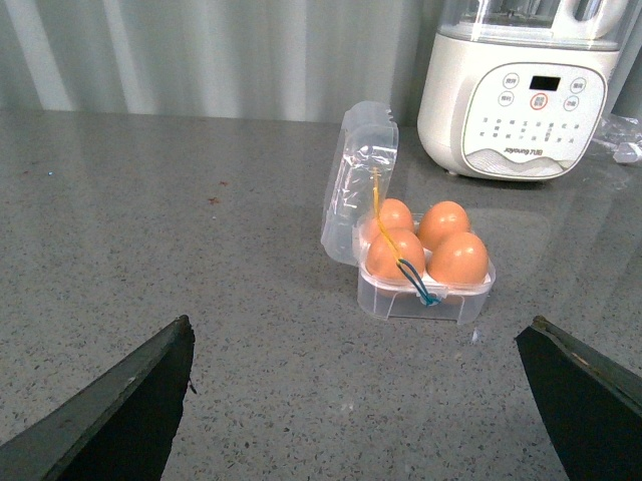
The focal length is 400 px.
Q: Before grasping the white kitchen appliance, what lateral and vertical alignment move is needed?
A: Right: 20.6 centimeters, up: 2.1 centimeters
Q: How far is the top egg at (x=446, y=217) from the end of the gripper fingers?
A: 23.7 centimeters
Q: From the fingertips, how far forward (along the gripper axis) is the white kitchen appliance?
A: 38.6 centimeters
